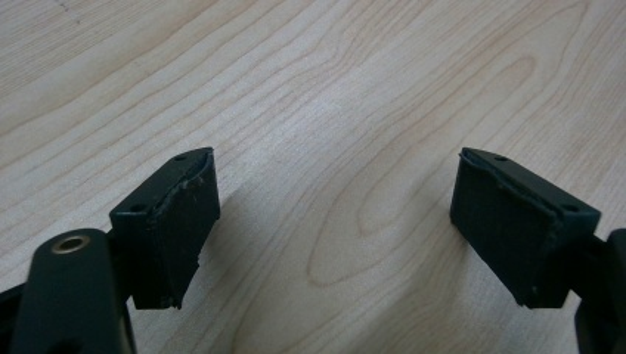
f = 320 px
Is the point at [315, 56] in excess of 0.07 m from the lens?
yes
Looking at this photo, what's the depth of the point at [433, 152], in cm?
That's 11.0 cm.
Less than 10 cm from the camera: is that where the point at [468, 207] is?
yes
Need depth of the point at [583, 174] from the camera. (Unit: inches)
It's 4.2 in away.
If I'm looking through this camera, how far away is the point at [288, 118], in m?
Depth: 0.116 m.
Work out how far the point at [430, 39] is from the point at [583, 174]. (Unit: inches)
Estimated: 3.0 in.
